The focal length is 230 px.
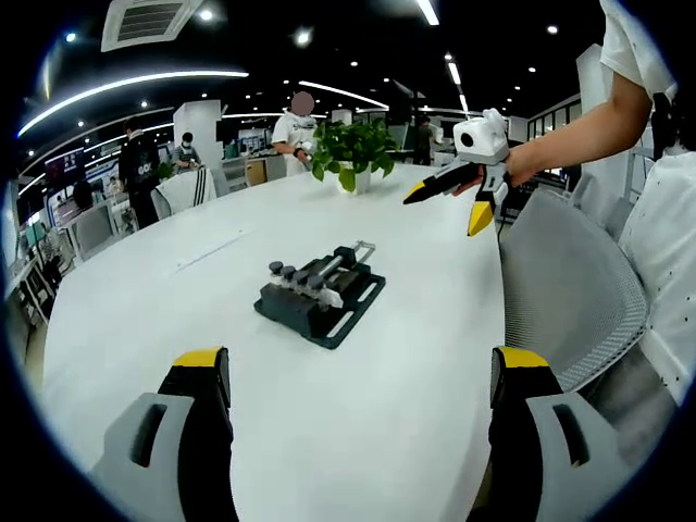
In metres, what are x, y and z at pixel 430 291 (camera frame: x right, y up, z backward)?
(0.111, -0.058, -0.328)

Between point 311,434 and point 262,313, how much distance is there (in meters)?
0.178

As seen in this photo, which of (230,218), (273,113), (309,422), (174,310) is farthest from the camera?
(273,113)

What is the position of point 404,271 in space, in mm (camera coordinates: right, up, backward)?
(81, -30, -382)

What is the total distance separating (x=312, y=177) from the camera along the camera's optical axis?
1313mm

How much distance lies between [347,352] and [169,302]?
0.319 metres

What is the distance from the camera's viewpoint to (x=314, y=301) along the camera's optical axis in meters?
0.247

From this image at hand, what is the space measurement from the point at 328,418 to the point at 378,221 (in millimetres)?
498

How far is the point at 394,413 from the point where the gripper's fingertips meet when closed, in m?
0.104

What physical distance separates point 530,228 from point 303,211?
0.614 m

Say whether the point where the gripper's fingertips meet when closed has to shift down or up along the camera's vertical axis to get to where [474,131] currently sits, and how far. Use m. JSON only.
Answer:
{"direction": "up", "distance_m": 0.230}

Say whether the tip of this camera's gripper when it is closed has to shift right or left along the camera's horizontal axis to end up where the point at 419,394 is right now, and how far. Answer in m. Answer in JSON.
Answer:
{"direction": "right", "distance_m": 0.057}

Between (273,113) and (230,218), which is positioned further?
(273,113)

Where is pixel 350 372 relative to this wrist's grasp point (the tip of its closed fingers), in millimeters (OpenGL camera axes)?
(-9, -62, -96)

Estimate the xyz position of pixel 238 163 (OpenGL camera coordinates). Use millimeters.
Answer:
(-1691, 1295, -2843)

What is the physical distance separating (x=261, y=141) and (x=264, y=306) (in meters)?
6.657

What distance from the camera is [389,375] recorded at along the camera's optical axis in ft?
0.679

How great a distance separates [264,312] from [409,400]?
0.680 ft

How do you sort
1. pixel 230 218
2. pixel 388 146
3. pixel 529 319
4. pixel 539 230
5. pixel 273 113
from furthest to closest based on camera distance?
1. pixel 273 113
2. pixel 388 146
3. pixel 230 218
4. pixel 539 230
5. pixel 529 319

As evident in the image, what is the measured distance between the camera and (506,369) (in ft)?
0.239

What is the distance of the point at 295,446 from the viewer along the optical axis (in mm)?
137

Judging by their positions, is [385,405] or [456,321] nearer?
[385,405]

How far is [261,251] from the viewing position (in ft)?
1.502

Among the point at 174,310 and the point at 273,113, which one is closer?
the point at 174,310

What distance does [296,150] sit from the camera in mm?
1508

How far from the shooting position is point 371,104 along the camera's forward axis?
5416 mm

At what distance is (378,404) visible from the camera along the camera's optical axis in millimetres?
178
